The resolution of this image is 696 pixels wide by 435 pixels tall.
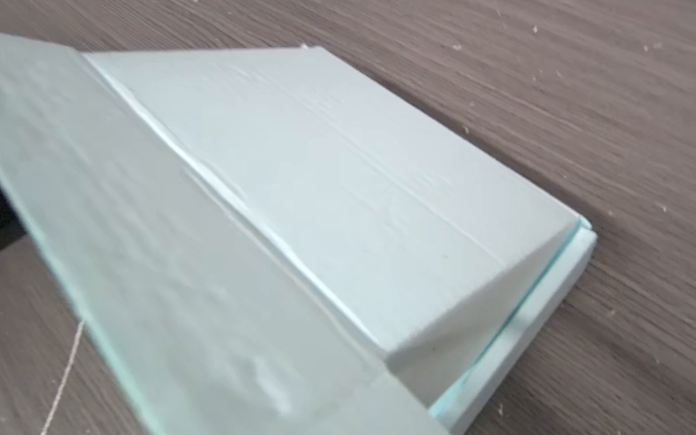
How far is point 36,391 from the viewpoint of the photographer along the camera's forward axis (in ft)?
0.791

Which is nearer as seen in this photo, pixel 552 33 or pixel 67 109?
pixel 67 109

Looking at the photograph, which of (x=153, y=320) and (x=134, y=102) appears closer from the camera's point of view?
(x=153, y=320)

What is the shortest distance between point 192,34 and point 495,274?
0.281 m

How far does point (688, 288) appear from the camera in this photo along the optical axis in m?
0.170

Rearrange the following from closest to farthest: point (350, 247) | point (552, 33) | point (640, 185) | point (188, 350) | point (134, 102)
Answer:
point (188, 350) < point (350, 247) < point (134, 102) < point (640, 185) < point (552, 33)

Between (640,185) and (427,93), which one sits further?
(427,93)

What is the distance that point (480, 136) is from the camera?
0.748 ft

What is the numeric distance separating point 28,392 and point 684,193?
1.004 ft

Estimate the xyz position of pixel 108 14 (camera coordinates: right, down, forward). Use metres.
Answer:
(-0.172, -0.140, 0.369)

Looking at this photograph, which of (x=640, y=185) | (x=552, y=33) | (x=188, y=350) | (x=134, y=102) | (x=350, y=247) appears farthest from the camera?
(x=552, y=33)

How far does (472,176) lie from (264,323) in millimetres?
102

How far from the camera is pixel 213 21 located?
1.077ft

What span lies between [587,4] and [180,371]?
26.2 cm

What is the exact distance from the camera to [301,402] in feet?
0.255

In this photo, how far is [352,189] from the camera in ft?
0.448

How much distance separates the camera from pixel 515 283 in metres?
0.135

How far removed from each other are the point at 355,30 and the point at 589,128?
14.7cm

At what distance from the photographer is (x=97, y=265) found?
0.089m

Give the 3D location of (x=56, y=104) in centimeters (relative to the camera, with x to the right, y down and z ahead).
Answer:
(-7.2, -2.7, 12.8)

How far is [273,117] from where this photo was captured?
16.0 centimetres

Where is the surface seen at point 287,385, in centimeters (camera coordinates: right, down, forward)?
(-0.9, 2.5, 8.0)

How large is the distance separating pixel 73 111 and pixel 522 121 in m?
0.182
